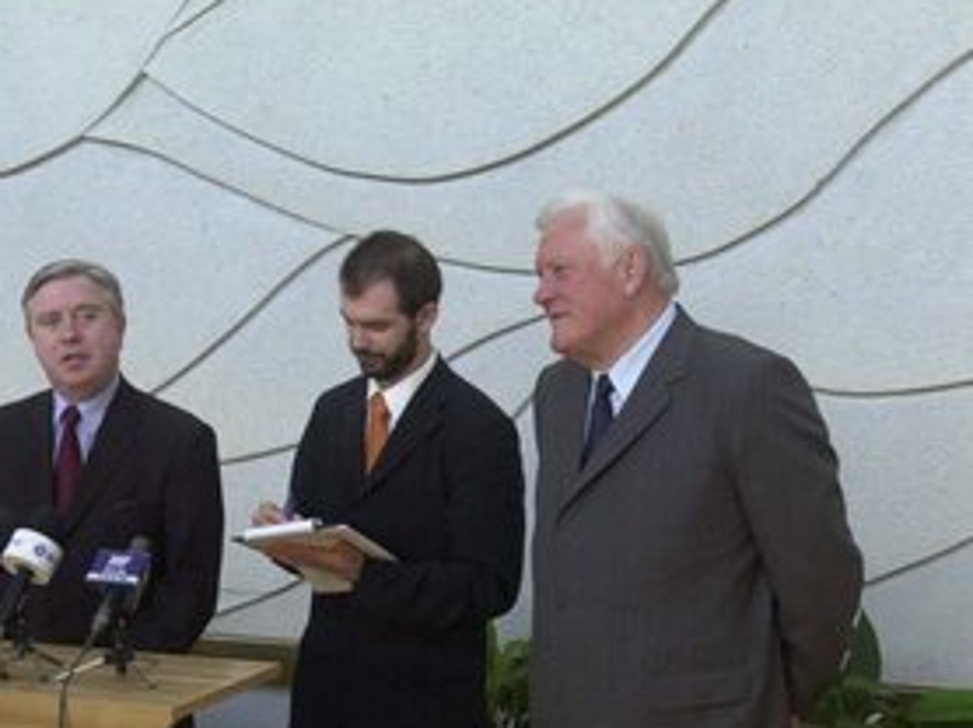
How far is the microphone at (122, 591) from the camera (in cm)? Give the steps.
Edges: (115, 548), (115, 646)
Real size across the line of sight ≈ 12.6 cm
Apparent size = 646 - 548 = 98 px
Focal length ≈ 1670 px
Distance from the camera = focal length * real size / apparent size = 1670 * 12.6 / 98 = 214.7 cm
